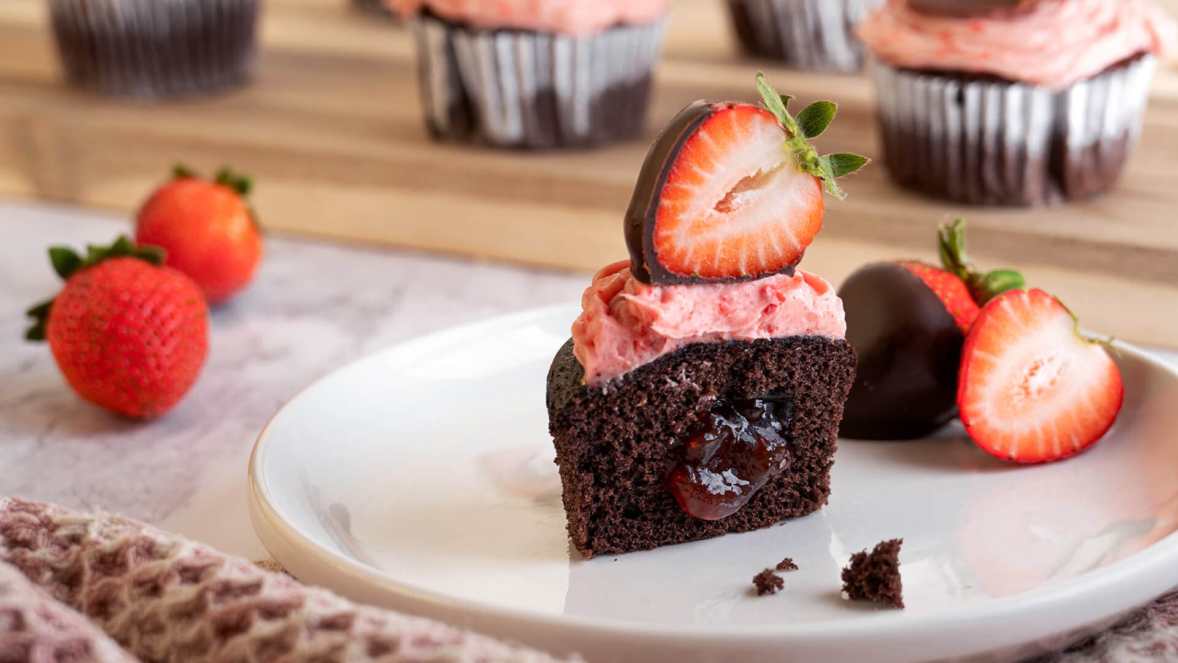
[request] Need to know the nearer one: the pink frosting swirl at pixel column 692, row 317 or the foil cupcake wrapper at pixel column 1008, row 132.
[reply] the pink frosting swirl
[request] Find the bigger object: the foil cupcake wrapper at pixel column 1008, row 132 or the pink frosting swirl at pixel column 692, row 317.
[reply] the foil cupcake wrapper
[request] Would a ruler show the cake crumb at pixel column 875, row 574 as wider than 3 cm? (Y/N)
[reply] N
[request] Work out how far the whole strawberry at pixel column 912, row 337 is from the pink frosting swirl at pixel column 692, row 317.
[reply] about 6.8 cm
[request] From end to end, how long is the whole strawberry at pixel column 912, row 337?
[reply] about 5.2 cm
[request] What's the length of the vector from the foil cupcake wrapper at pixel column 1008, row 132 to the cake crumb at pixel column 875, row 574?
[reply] about 21.4 cm
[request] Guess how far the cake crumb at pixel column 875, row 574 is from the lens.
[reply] about 33.7 cm
